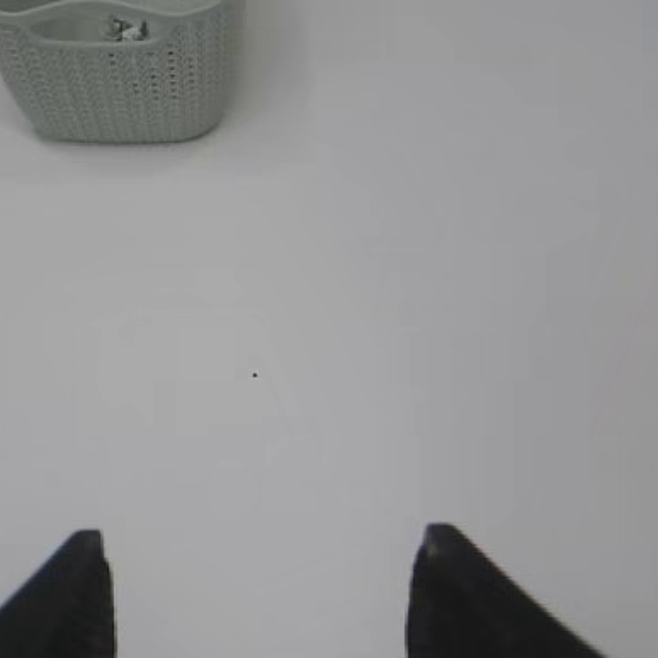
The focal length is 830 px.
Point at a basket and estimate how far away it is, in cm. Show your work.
Position in the image: (131, 72)
Endpoints: (0, 71), (233, 71)
Apparent span = 233 − 0 = 233 px
True span ≈ 13.4 cm
Depth = focal length × true span / apparent span = 830 × 13.4 / 233 = 47.7 cm
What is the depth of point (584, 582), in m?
0.350
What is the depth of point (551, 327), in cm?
43.3
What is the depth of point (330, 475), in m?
0.381
